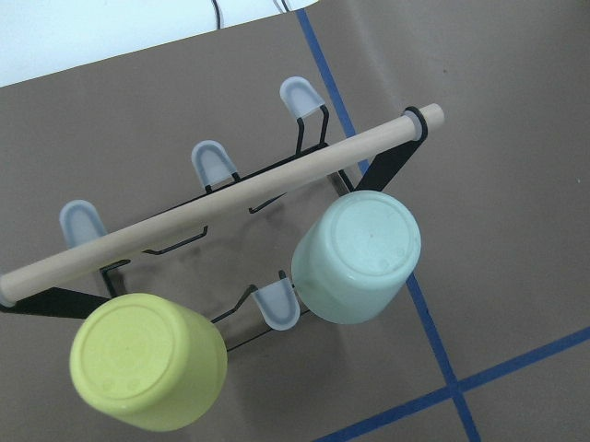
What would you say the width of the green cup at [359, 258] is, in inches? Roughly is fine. roughly 2 inches
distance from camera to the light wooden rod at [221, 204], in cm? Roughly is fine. Estimated at 21 centimetres.
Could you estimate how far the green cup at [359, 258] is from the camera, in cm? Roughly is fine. About 23 centimetres.
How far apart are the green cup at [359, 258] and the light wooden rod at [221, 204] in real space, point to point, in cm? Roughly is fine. 8 centimetres
